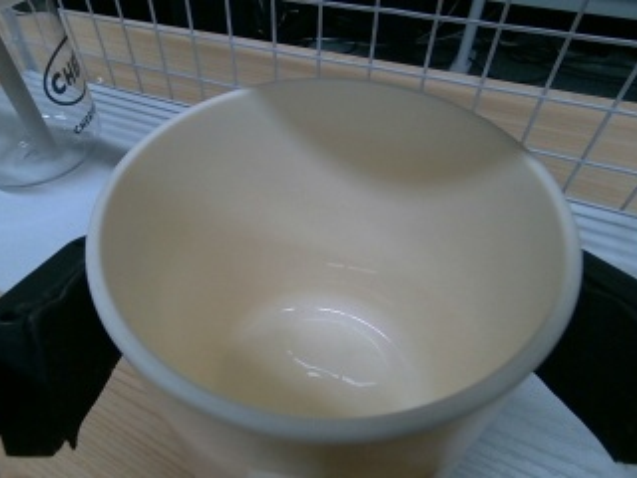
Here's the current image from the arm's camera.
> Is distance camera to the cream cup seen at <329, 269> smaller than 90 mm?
no
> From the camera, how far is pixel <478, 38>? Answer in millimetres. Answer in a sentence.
That's 1548 mm.
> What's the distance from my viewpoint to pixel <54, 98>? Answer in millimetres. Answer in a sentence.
Pixel <54, 98> sits about 186 mm away.
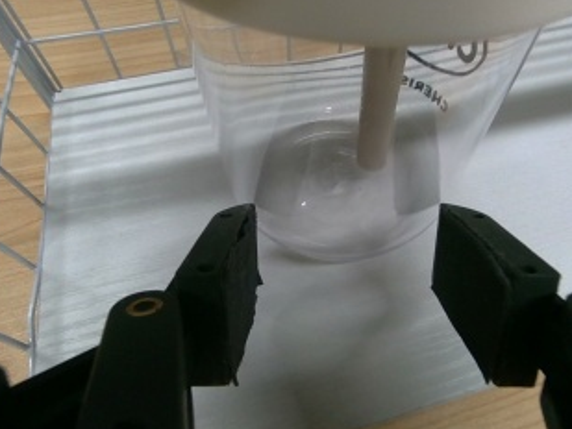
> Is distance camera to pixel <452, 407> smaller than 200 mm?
yes
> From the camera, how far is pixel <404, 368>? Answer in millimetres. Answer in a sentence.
That's 109 mm.
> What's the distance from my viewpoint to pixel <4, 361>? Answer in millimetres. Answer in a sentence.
Pixel <4, 361> sits about 131 mm away.
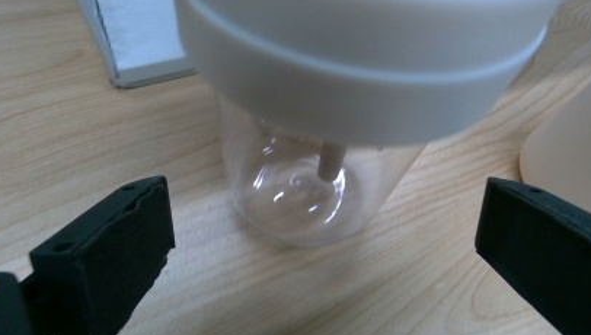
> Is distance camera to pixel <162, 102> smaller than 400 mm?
yes
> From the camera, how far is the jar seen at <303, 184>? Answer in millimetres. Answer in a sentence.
That's 159 mm.
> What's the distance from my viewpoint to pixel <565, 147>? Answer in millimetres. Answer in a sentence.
Pixel <565, 147> sits about 149 mm away.
